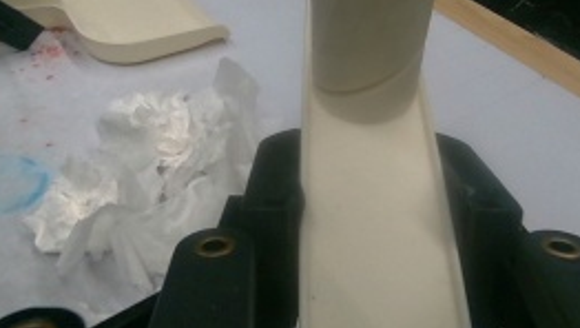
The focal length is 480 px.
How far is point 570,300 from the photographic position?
0.058 m

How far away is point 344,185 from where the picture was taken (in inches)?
3.57

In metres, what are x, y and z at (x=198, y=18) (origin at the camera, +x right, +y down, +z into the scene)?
(-0.075, -0.120, 0.401)

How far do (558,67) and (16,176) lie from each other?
0.449 metres

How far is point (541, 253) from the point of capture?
6.8cm

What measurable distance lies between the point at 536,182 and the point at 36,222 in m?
0.289

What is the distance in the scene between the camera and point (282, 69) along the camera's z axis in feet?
1.191

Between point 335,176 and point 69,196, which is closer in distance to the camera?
point 335,176

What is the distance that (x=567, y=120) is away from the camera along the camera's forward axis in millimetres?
351

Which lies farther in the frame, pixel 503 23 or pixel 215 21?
pixel 503 23

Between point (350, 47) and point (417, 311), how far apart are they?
5.0cm

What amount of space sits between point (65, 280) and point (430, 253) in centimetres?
19.8

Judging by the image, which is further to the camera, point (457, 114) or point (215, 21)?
point (215, 21)

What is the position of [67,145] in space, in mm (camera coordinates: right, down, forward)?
(-130, -11, 290)

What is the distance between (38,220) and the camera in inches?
9.65

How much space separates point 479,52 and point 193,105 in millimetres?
254

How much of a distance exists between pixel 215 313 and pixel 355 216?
0.035 metres

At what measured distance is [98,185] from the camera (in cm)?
26.4

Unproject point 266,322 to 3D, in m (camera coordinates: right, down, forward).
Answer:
(-0.004, 0.026, 0.080)

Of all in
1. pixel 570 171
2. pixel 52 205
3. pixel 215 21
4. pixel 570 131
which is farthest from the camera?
pixel 215 21

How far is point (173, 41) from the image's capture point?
1.161 feet

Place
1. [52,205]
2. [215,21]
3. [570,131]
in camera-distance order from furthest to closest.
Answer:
[215,21]
[570,131]
[52,205]

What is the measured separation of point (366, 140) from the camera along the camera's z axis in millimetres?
97
